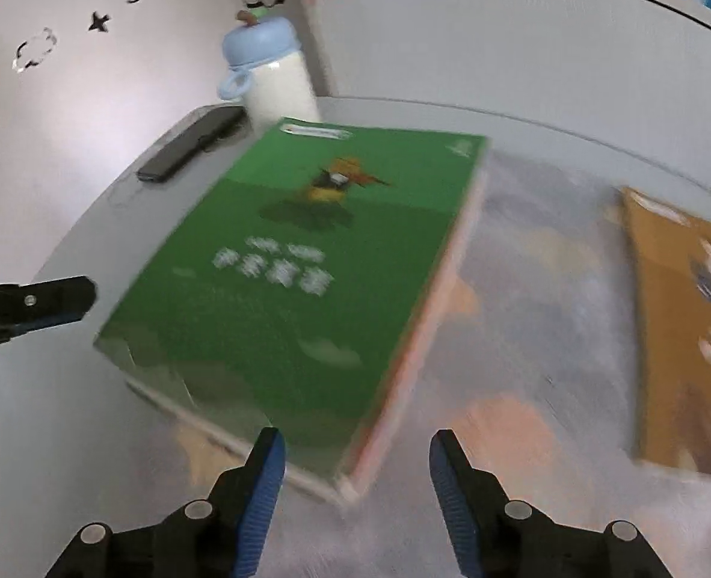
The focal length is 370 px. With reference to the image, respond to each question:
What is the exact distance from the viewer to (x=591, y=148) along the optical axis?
28.6 centimetres

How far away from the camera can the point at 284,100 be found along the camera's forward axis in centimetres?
29.9

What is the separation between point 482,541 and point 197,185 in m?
0.389

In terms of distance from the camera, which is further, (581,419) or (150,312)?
(150,312)

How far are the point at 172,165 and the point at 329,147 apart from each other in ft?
0.821

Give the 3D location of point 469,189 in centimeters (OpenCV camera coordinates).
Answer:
(6.0, -5.4, 18.9)

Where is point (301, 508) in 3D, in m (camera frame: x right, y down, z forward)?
(-0.025, 0.098, 0.146)

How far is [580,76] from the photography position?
254 millimetres

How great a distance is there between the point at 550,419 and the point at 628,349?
6.6 cm

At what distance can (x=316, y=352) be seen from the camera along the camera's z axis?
143 mm

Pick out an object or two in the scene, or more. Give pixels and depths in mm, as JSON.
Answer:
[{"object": "black remote", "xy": [191, 144], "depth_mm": 410}, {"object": "green book", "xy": [302, 279], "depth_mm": 169}, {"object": "bottle", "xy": [272, 74], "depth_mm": 276}]

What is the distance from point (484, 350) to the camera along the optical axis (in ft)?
0.584

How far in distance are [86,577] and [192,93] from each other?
170.0 centimetres

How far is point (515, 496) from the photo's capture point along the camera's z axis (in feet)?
0.432

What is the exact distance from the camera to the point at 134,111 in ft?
3.681

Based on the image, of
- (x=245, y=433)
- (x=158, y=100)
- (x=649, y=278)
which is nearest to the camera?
(x=245, y=433)

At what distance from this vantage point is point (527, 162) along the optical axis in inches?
10.89

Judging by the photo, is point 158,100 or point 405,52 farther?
point 158,100
